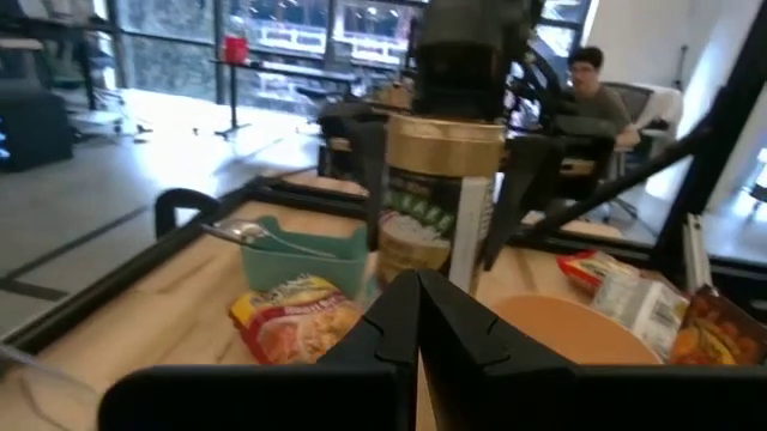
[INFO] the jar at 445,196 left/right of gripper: right
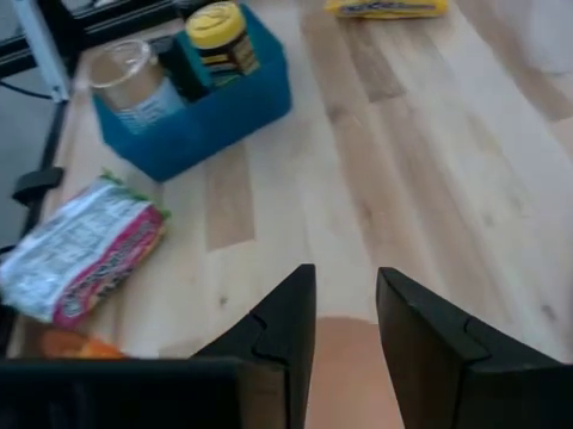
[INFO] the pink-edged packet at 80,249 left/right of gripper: left
